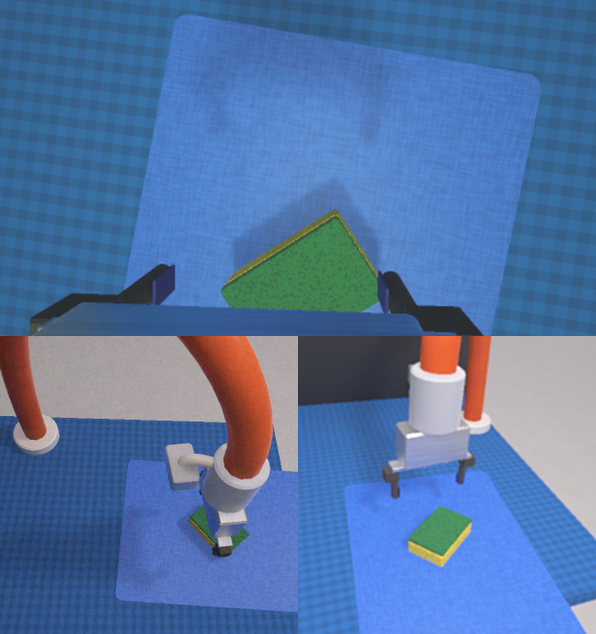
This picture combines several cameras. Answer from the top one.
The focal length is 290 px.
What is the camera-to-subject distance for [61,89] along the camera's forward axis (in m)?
0.24

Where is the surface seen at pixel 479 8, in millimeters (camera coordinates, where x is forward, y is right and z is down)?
(198, 134, -116)

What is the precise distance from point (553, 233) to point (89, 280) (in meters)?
0.35

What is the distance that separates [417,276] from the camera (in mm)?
216

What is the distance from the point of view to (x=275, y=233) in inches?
8.87

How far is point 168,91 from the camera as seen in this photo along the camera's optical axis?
226mm

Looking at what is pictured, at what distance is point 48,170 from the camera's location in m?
0.24

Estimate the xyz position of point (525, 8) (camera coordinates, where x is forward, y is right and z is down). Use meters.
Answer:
(0.195, 0.166, -0.116)

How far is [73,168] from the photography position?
0.788 ft

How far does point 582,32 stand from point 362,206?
20.2 cm

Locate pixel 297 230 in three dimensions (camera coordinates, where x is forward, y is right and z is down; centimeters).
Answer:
(22.3, 0.1, 4.7)

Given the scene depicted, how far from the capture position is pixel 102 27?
22.9cm

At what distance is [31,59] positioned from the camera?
23.8 centimetres

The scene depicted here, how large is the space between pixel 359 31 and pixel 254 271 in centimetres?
18.6

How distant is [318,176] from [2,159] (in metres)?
0.26

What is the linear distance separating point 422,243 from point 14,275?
0.33 m

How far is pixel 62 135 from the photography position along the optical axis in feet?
0.79
